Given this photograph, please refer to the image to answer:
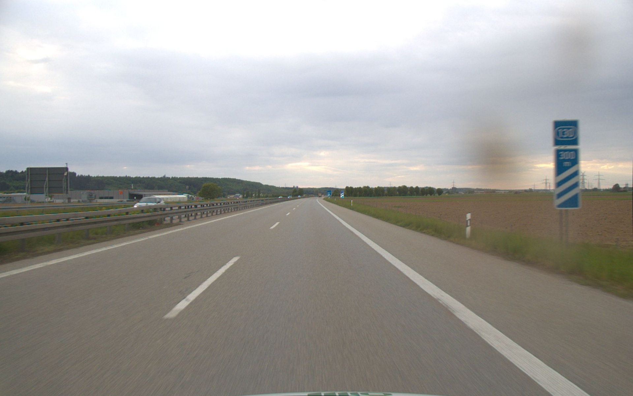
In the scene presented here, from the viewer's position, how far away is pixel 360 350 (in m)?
5.31

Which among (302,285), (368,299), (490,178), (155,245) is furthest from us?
(155,245)

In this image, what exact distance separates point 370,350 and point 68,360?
9.41ft

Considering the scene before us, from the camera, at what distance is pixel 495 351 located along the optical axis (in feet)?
17.4

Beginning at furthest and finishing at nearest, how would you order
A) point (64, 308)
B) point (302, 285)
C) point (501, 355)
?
1. point (302, 285)
2. point (64, 308)
3. point (501, 355)

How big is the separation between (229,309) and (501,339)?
3.49 m

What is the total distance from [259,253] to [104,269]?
4.28 metres

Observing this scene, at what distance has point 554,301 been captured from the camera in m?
8.06

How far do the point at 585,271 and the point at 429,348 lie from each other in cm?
669

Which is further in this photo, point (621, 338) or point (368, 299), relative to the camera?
point (368, 299)

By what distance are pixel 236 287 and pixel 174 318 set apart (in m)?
2.35

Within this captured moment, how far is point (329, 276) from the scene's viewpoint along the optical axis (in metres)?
10.3

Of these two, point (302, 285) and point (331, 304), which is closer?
point (331, 304)

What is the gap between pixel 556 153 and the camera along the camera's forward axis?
13446 mm

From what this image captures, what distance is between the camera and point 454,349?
5.46 m

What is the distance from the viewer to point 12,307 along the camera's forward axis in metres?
7.21

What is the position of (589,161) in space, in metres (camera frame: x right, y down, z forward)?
(5.95, -0.71, 11.81)

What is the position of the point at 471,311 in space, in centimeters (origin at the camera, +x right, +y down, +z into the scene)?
(205, 152, 726)

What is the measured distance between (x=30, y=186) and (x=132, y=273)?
48674 millimetres

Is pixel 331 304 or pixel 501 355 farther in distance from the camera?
pixel 331 304

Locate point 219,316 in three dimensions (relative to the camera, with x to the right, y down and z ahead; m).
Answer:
(-1.32, 1.49, 6.88)

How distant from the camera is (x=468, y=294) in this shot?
27.9 feet

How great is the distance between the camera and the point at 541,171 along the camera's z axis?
13817 millimetres
